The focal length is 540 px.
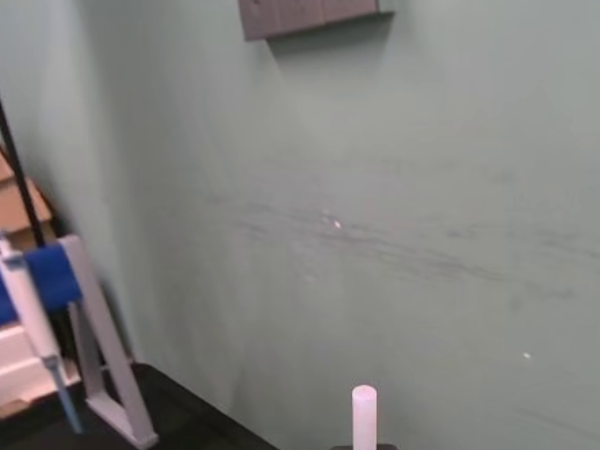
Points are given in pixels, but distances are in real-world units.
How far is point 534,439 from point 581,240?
29.8 cm

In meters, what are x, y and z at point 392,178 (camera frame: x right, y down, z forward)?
(0.130, -0.065, 0.749)

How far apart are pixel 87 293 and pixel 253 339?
0.57 m

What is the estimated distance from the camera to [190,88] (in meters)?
1.07

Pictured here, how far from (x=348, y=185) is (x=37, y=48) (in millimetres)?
1236

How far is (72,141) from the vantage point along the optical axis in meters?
1.64

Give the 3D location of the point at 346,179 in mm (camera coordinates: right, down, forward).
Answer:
(71, -68, 818)

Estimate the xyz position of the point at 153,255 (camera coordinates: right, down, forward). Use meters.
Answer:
(-0.386, 0.083, 1.439)

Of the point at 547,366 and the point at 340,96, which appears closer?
the point at 547,366

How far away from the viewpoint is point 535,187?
1.952ft

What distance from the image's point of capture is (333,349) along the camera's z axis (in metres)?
0.96

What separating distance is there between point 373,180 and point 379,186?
14 millimetres

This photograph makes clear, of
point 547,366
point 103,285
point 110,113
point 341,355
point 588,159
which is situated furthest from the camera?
point 103,285

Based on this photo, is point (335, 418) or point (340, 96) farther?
point (335, 418)

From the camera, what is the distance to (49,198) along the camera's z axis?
6.472 ft

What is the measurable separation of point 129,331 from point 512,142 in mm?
1495

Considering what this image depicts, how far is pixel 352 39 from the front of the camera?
2.420ft

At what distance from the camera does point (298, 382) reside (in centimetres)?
108.9

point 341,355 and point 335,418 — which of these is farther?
point 335,418

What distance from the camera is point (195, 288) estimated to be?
4.318ft

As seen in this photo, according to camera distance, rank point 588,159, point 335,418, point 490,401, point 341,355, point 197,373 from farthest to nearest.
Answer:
point 197,373, point 335,418, point 341,355, point 490,401, point 588,159

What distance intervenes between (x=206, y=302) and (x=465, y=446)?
0.72 meters

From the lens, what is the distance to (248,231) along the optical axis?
1062 millimetres
